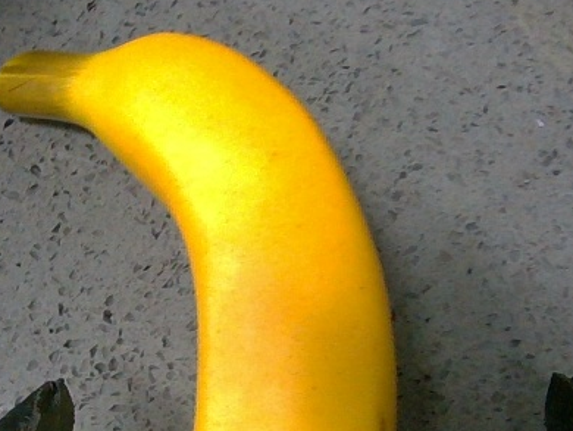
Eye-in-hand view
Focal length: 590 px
up or down in the cam view to aim at the banana at (272, 315) The answer is up.
